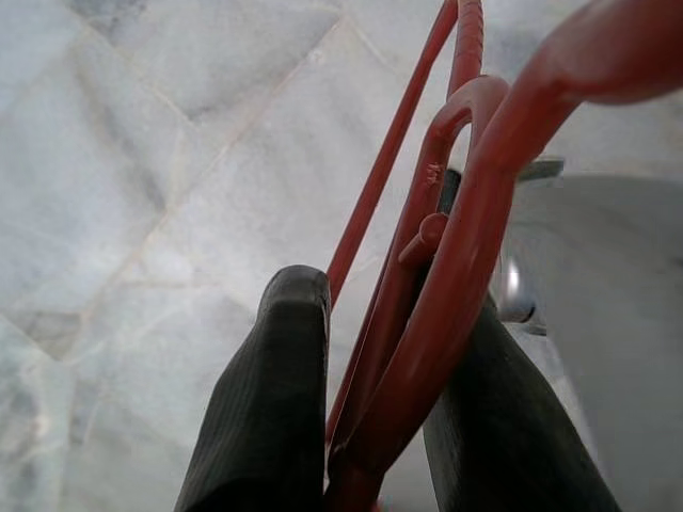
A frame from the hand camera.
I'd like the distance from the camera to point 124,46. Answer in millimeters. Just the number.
585
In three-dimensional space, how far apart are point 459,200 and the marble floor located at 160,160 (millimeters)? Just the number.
630
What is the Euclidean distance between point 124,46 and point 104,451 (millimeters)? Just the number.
669
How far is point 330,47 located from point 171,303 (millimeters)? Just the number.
441
